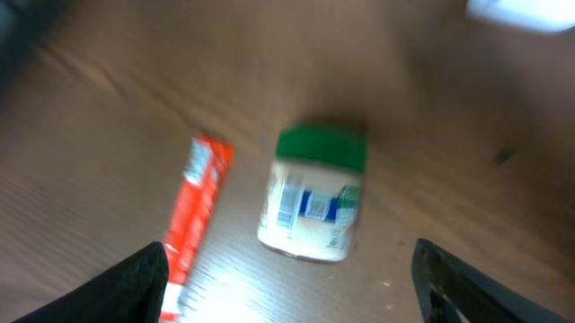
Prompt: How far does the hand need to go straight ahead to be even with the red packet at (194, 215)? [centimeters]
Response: 13.1 centimeters forward.

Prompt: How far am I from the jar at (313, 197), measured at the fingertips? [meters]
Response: The fingertips are 0.091 meters from the jar at (313, 197).

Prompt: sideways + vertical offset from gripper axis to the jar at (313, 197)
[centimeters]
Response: Aligning the claw with the jar at (313, 197) in the end effector's frame takes 1.7 centimeters to the right and 2.6 centimeters down.

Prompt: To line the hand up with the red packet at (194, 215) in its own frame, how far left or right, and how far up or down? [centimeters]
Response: The sideways and vertical offset from the gripper's axis to the red packet at (194, 215) is 7.7 centimeters to the left and 7.3 centimeters down.

